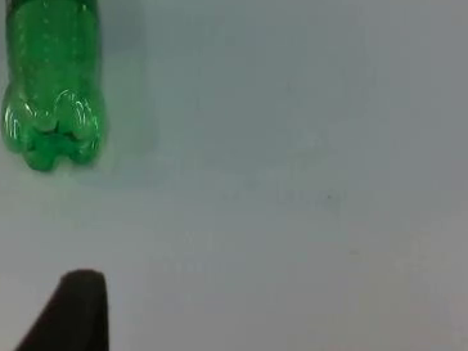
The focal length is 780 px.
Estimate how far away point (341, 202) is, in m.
0.45
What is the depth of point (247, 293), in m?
0.42
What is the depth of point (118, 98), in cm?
51.1
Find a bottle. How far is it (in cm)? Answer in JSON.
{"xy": [53, 100], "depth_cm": 46.5}
